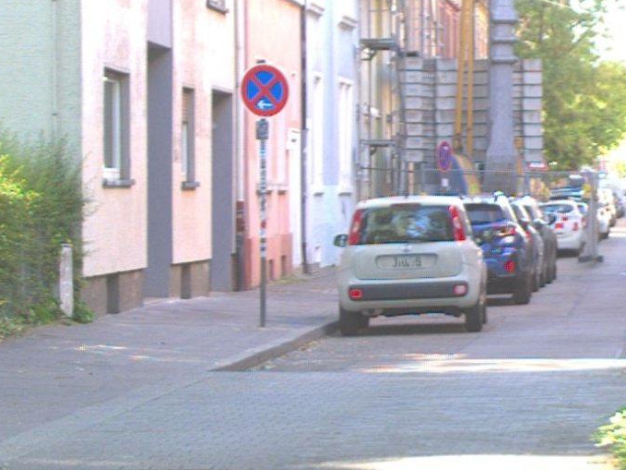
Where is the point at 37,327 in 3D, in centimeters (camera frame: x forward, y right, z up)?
(3029, -263, -88)

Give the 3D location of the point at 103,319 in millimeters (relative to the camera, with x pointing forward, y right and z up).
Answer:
(33771, -2234, -893)

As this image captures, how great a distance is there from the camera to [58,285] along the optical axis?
3192 centimetres

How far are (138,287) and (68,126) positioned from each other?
2.87 meters

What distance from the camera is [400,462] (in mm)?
16995

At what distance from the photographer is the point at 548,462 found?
55.1 ft

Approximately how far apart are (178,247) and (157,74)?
7.79 feet

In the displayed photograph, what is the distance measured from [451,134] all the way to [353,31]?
1029 cm

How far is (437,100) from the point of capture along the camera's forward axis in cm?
6913

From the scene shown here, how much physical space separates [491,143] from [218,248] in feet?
89.7

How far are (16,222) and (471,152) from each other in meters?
29.9

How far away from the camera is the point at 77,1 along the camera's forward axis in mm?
34319

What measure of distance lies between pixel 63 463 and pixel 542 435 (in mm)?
3096

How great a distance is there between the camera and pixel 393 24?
6733 centimetres

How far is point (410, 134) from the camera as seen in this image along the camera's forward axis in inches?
2867

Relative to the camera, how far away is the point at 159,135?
123ft

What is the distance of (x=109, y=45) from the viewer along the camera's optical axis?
3432cm

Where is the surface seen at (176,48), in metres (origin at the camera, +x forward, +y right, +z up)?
(38.64, -1.66, 2.25)
